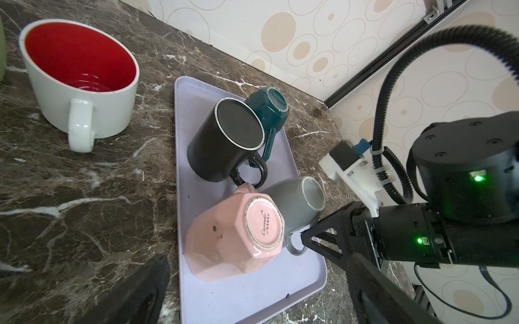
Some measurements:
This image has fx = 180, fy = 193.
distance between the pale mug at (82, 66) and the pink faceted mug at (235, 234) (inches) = 10.0
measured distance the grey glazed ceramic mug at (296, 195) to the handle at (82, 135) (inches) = 9.6
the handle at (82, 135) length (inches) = 1.9
